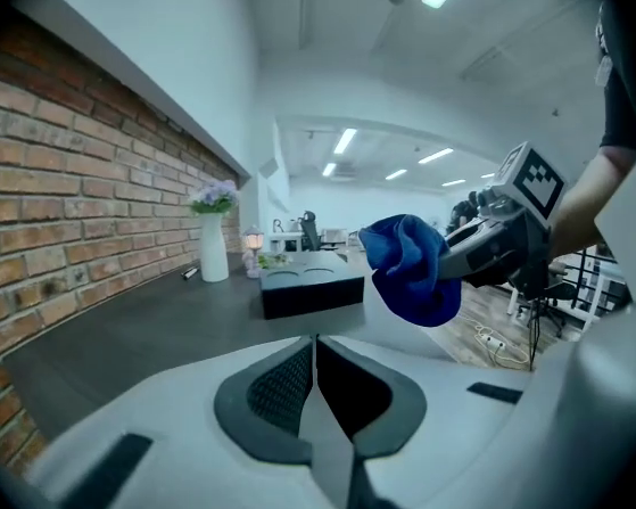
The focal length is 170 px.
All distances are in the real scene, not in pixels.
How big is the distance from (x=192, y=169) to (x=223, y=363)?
1080 mm

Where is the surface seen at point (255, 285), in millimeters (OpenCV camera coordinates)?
(-202, 101, 532)

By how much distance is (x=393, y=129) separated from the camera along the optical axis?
5.883ft

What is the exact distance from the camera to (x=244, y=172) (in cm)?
139.0

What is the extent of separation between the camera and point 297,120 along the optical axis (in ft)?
5.38

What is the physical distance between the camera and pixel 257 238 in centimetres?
58.1

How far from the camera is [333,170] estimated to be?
4717 millimetres

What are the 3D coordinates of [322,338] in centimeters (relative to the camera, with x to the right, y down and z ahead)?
(0.3, 5.1, 9.9)

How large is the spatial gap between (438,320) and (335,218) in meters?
4.95

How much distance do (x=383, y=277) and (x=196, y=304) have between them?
431mm

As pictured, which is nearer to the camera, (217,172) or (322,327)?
(322,327)

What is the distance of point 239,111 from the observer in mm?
1025

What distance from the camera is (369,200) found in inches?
196.49

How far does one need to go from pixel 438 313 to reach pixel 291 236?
280.6 centimetres

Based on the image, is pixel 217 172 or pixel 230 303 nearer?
pixel 230 303

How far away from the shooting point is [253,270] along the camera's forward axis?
609mm

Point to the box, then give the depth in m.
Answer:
(311,293), 0.366 m

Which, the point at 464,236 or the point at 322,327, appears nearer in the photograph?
the point at 464,236
